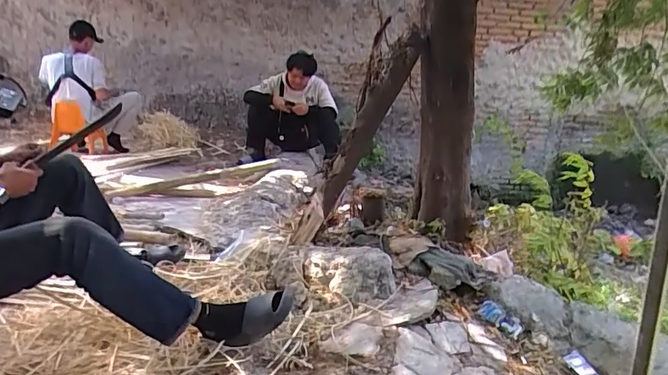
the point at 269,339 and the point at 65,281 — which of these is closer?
the point at 269,339

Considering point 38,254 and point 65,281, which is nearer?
point 38,254

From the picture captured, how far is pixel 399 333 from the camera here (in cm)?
146.9

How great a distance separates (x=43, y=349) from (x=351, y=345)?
3.095ft

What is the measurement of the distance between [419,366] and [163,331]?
725mm

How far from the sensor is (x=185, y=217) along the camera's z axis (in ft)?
8.639

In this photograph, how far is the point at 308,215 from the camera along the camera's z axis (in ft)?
6.660

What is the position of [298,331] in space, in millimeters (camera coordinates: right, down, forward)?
(-112, 459, 1515)

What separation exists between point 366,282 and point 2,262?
1069 mm

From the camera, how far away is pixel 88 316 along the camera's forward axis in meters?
1.576

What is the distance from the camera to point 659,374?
1455mm

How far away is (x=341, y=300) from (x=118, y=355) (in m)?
0.712

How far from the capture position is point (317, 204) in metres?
2.001

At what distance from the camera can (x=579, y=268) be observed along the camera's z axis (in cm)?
221.6

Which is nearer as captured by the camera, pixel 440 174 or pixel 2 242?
pixel 2 242

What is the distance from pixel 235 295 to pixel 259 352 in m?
0.397

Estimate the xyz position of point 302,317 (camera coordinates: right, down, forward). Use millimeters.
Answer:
(-106, 438, 1608)

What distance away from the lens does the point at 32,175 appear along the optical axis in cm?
147.6

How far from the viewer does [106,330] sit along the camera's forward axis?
5.057 ft

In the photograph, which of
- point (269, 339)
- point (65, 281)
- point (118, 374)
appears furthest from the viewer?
point (65, 281)

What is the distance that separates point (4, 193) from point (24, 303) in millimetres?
547

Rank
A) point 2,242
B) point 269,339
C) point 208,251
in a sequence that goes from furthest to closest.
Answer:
point 208,251 > point 269,339 > point 2,242

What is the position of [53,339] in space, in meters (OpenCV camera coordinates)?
(-0.896, 0.487, 1.524)
